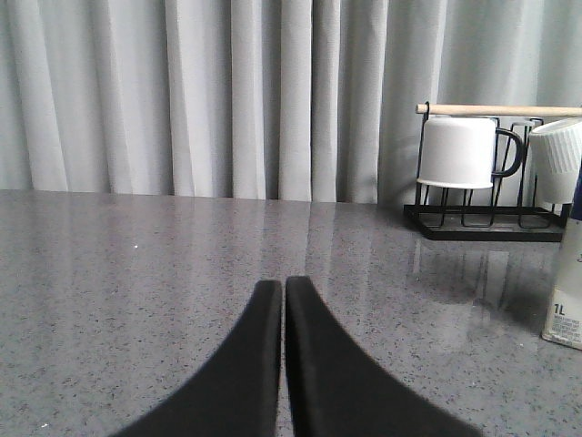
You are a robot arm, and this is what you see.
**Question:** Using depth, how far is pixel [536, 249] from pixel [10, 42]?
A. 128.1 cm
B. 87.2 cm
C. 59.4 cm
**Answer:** B.

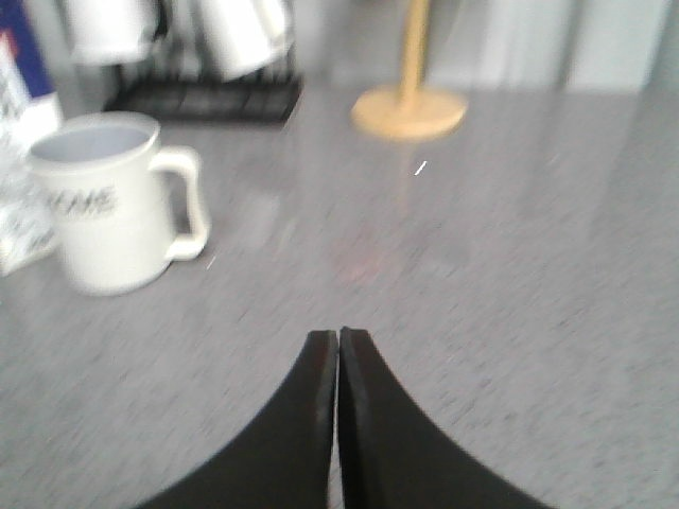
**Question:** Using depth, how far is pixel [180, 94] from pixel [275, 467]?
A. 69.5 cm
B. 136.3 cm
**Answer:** A.

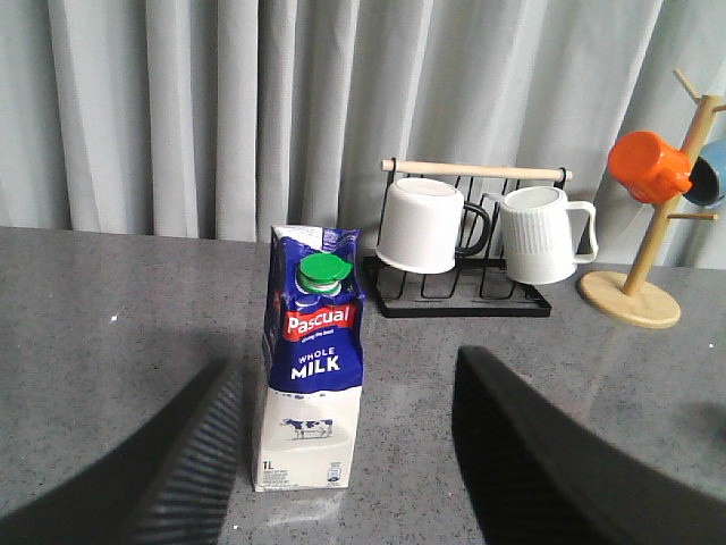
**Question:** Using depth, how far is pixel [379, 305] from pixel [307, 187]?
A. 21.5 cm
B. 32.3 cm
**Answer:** A.

